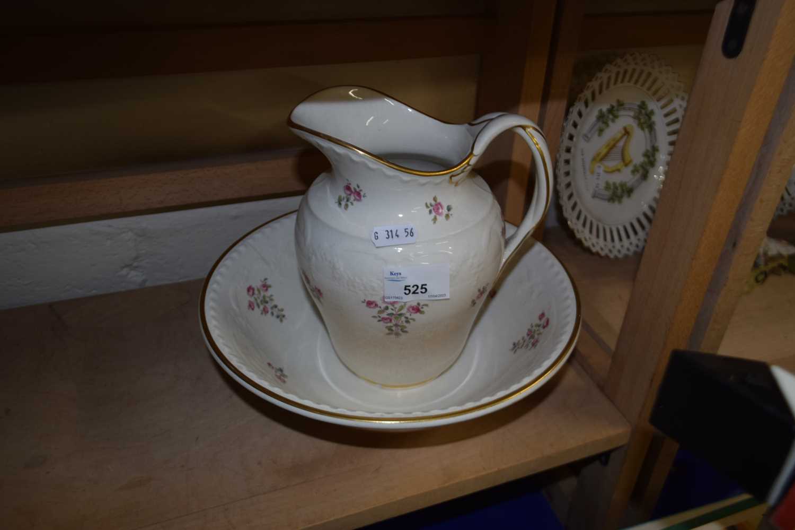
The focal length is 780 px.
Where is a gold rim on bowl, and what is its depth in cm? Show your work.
Location: (358, 417)
Edges: (205, 337), (545, 379)
Size in the image = √((545 − 205)² + (379 − 337)²) = 343 px
Actual size ≈ 31.3 cm
Distance from the camera = focal length × actual size ÷ size in the image = 780 × 31.3 ÷ 343 = 71.2 cm
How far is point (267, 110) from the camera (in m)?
0.945
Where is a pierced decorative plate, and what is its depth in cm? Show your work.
Location: (618, 152)
Edges: (594, 251), (642, 55)
Size in the image = √((642 − 594)² + (251 − 55)²) = 202 px
Actual size ≈ 25.8 cm
Distance from the camera = focal length × actual size ÷ size in the image = 780 × 25.8 ÷ 202 = 99.6 cm
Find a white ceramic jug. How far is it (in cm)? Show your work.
Location: (403, 193)
Edges: (400, 384), (403, 105)
Size in the image = √((403 − 400)² + (384 − 105)²) = 279 px
Actual size ≈ 25.9 cm
Distance from the camera = focal length × actual size ÷ size in the image = 780 × 25.9 ÷ 279 = 72.4 cm
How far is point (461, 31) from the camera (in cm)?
92.8
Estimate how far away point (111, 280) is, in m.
1.002
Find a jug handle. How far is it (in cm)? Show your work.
Location: (540, 172)
Edges: (511, 114), (530, 234)
Size in the image = √((530 − 511)² + (234 − 114)²) = 121 px
Actual size ≈ 11.4 cm
Distance from the camera = focal length × actual size ÷ size in the image = 780 × 11.4 ÷ 121 = 73.5 cm
